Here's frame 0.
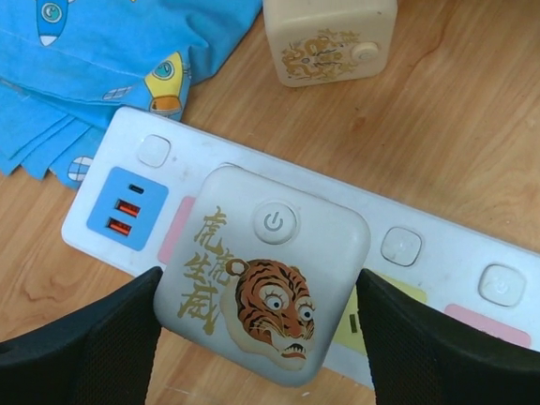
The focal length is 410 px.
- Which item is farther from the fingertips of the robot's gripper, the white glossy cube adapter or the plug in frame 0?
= white glossy cube adapter
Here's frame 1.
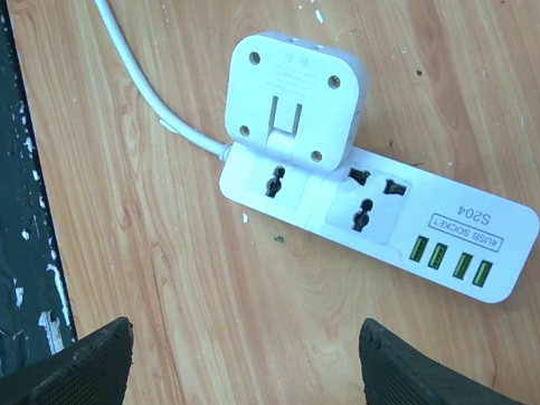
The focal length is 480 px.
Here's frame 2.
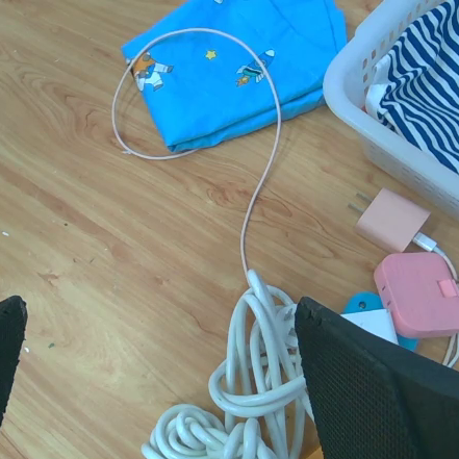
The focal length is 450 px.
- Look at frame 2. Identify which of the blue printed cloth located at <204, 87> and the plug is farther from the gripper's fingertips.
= blue printed cloth
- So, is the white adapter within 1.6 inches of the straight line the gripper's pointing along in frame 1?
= yes
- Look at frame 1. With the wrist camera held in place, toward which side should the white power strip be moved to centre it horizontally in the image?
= left
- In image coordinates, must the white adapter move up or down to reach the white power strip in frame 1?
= down
